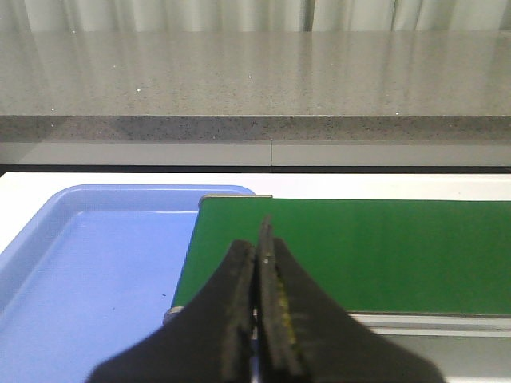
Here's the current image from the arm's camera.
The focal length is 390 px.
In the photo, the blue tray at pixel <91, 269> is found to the left of the gripper.
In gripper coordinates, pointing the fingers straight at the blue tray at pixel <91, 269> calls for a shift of 0.171 m left and 0.169 m down.
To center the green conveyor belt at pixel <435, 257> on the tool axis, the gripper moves 0.157 m right and 0.113 m down.
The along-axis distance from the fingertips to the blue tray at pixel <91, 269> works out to 0.265 m.
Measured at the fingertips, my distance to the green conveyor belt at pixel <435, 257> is 0.274 m.
